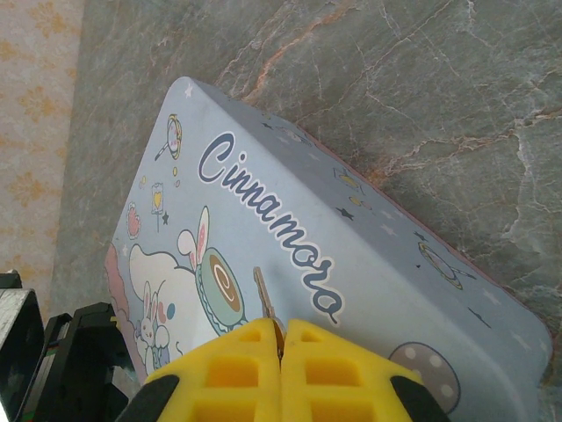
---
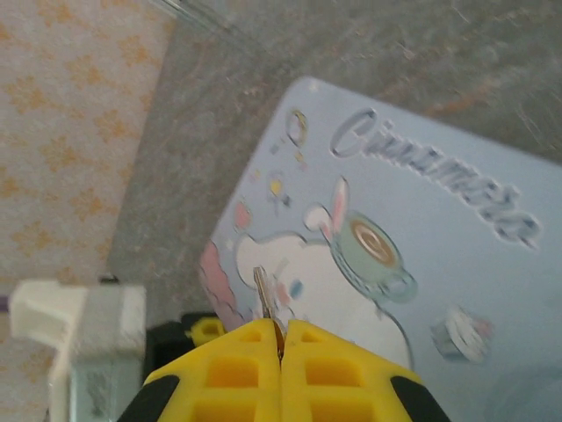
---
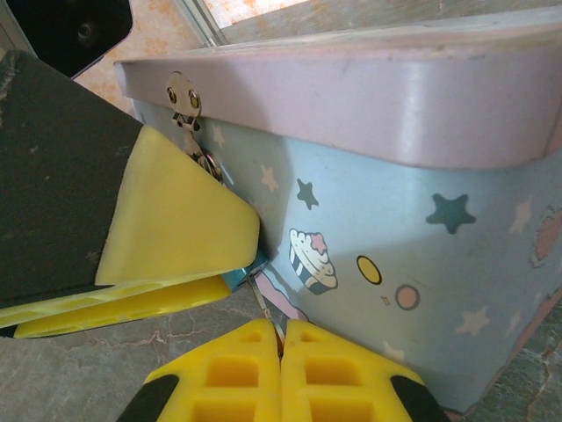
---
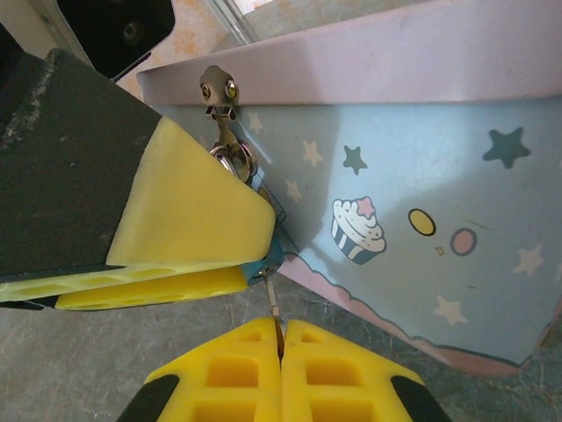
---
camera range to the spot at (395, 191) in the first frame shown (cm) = 16.0
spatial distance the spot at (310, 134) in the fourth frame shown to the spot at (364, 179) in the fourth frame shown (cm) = 1.8
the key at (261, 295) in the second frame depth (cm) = 16.0
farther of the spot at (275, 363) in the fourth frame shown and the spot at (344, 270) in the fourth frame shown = spot at (344, 270) in the fourth frame shown
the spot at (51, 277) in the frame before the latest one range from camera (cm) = 6.0
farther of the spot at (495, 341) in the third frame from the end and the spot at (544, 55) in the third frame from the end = spot at (544, 55) in the third frame from the end
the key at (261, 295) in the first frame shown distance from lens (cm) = 10.4
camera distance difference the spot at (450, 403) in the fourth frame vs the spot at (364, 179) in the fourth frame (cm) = 5.3
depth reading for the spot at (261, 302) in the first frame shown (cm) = 10.5
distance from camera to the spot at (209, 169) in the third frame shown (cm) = 10.3
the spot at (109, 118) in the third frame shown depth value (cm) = 7.5
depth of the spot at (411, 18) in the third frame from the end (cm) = 22.6
